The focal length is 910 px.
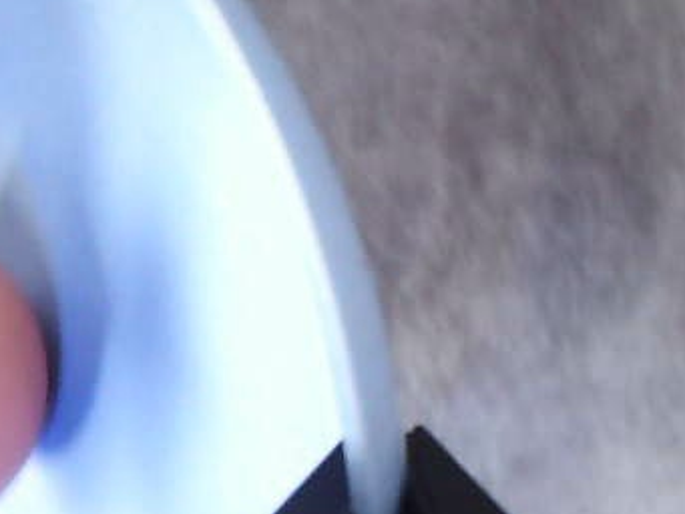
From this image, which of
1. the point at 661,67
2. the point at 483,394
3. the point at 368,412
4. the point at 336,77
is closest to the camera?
the point at 368,412

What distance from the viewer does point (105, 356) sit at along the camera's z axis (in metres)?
0.17

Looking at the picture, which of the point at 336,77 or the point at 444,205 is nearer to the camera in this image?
the point at 444,205

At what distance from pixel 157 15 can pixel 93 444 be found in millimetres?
87

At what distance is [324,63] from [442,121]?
0.135 ft

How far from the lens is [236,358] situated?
0.14 m

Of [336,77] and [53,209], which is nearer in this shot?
[53,209]

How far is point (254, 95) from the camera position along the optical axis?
0.298 ft

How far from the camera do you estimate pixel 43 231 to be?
0.587 ft

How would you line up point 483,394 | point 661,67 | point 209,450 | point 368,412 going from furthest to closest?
1. point 483,394
2. point 661,67
3. point 209,450
4. point 368,412

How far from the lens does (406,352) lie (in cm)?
21.8

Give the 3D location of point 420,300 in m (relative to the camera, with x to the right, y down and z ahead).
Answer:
(0.019, 0.010, 0.215)

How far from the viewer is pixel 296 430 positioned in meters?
0.14

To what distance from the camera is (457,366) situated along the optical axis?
0.685 feet

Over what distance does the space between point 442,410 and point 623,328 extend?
5.0 centimetres

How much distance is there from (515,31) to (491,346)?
0.07 m

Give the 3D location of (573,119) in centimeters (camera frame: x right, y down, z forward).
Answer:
(4.8, -2.9, 18.7)

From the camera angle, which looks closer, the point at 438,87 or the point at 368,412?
the point at 368,412

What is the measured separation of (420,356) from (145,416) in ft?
0.24

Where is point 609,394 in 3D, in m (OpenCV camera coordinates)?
(0.054, 0.028, 0.184)

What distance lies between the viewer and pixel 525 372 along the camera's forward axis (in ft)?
0.65

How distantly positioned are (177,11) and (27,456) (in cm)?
9.8

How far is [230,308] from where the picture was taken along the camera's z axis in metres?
0.14
